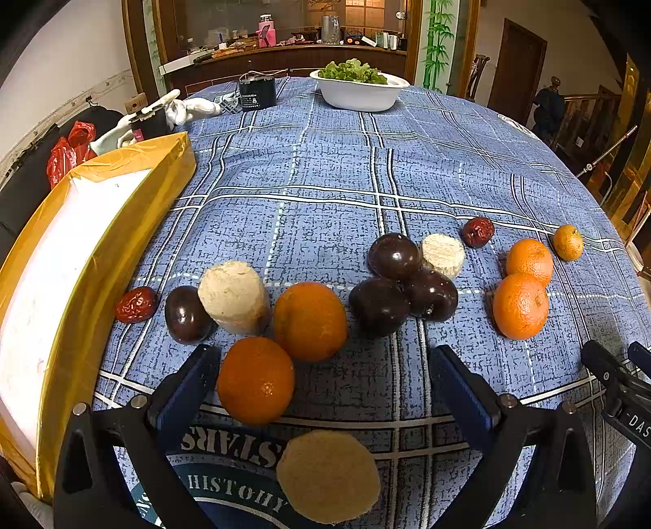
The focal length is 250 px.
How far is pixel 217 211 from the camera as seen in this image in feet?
0.558

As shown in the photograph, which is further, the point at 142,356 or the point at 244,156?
the point at 244,156

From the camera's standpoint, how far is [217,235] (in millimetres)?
156

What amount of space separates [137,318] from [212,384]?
0.063 metres

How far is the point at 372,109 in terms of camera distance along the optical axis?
29.7cm

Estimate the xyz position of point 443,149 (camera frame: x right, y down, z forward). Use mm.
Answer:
(139, -145, 243)

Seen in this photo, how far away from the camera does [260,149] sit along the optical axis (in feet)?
0.703

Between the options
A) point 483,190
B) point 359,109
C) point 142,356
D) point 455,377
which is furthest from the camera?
point 359,109

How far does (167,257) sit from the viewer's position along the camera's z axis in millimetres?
146

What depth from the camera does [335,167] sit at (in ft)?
0.661

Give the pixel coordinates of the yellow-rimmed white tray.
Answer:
(102,260)

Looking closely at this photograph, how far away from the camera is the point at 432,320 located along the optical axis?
0.376 ft

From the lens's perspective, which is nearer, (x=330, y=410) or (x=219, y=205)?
(x=330, y=410)

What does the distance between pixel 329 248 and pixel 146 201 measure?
13.7 centimetres

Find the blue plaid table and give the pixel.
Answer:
(325, 162)

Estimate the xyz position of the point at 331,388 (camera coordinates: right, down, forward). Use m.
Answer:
(0.003, 0.051, 0.103)

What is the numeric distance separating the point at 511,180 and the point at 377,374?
0.244m

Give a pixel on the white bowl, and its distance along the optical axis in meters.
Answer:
(357, 95), 0.274 meters

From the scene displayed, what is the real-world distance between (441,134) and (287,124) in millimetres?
206

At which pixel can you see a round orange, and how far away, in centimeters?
[255,380], 7.9 centimeters

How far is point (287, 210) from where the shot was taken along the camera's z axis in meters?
0.169
